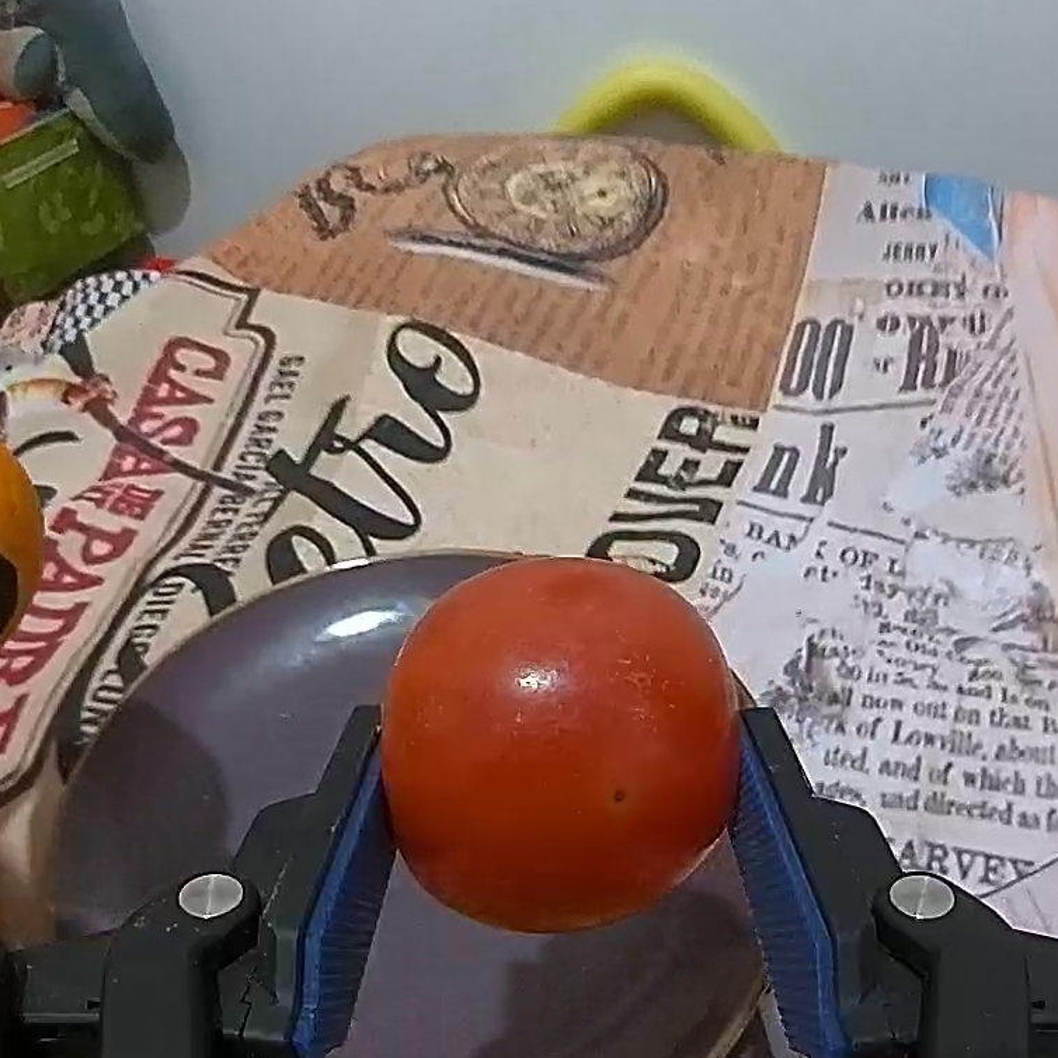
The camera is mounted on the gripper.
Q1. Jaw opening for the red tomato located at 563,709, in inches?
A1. 1.7 in

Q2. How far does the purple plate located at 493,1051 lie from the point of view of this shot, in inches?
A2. 6.7 in

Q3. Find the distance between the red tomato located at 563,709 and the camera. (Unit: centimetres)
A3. 9.4 cm

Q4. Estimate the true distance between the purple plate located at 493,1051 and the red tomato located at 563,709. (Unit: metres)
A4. 0.125 m

